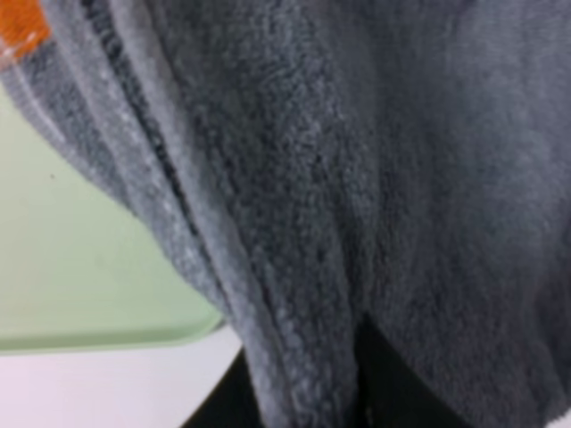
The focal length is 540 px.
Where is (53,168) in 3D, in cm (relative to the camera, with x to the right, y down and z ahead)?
(-11.6, -2.4, 26.7)

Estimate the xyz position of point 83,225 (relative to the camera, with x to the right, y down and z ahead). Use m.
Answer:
(-0.104, 0.004, 0.272)

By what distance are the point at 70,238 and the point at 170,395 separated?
0.098 meters

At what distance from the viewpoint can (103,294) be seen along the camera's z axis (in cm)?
27.9

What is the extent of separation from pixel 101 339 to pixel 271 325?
0.702 ft

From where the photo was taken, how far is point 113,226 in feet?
0.888

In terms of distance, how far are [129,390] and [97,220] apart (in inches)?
3.69

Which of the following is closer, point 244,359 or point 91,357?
point 244,359

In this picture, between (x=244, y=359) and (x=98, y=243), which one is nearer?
(x=244, y=359)

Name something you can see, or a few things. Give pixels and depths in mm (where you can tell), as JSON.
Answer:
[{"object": "tray", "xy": [80, 267], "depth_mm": 277}, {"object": "towel", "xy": [357, 178]}]

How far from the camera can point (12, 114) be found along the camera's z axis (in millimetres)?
263

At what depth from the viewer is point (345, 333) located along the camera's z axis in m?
0.104

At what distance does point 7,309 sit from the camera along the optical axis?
11.29 inches

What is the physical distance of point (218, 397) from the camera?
0.087 m

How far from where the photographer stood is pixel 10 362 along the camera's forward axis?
296 mm

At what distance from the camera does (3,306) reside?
0.286 m

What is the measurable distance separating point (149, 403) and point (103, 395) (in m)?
0.026
